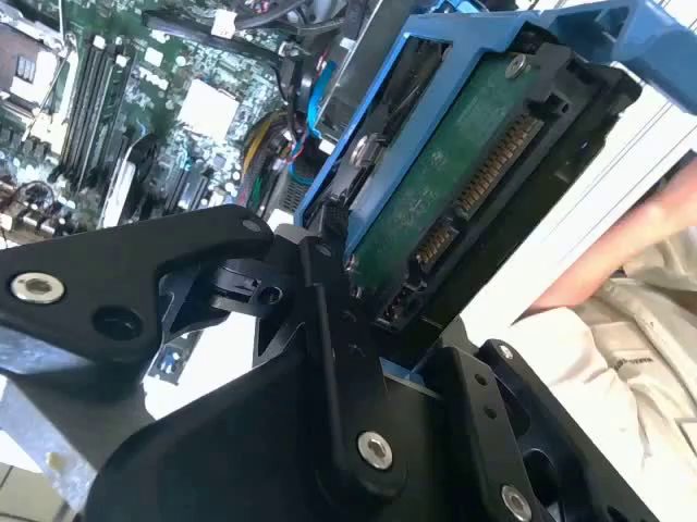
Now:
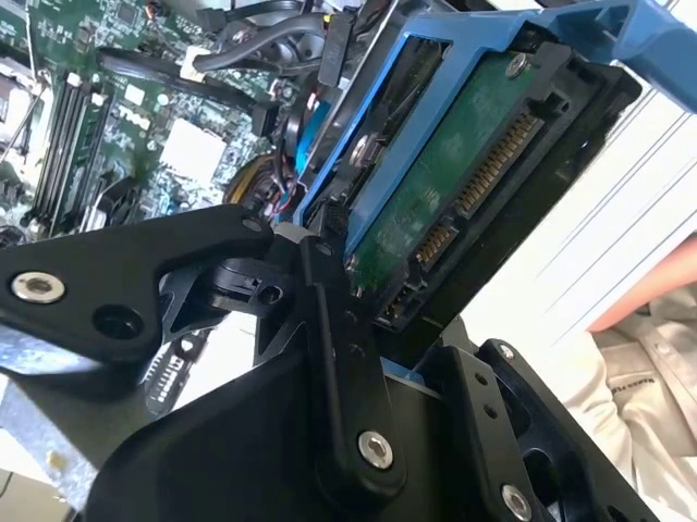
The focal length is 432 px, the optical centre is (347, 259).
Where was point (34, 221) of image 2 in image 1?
[61, 177]
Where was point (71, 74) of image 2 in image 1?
[97, 37]
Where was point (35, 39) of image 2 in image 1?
[64, 4]
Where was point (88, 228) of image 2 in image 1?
[118, 183]
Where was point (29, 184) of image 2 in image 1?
[55, 142]
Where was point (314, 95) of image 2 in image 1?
[322, 55]
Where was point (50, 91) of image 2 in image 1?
[75, 54]
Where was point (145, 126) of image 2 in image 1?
[163, 87]
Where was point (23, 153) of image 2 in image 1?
[50, 113]
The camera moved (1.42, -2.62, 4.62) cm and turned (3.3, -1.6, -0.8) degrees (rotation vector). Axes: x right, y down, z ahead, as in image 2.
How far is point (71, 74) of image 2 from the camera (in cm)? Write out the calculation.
Match in image 1: (97, 37)
Lens distortion: small
Without the rotation = (97, 37) rotated by (-3.3, 1.6, 0.8) degrees = (122, 67)
Parallax in x = 122 - 71 = 51 px
Pixels from centre = 122 - 347 = -225 px
Depth = (focal length · move right - pixels from centre · move ahead) / parallax = (432 · 1.42 - (-225) · 4.62) / 51 = (613.44 - (-1039.5)) / 51 = 1652.94 / 51 = 32.4 cm
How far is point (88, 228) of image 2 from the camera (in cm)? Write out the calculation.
Match in image 1: (118, 183)
Lens distortion: small
Without the rotation = (118, 183) rotated by (-3.3, 1.6, 0.8) degrees = (136, 206)
Parallax in x = 136 - 88 = 48 px
Pixels from centre = 136 - 347 = -211 px
Depth = (focal length · move right - pixels from centre · move ahead) / parallax = (432 · 1.42 - (-211) · 4.62) / 48 = (613.44 - (-974.82)) / 48 = 1588.26 / 48 = 33.1 cm
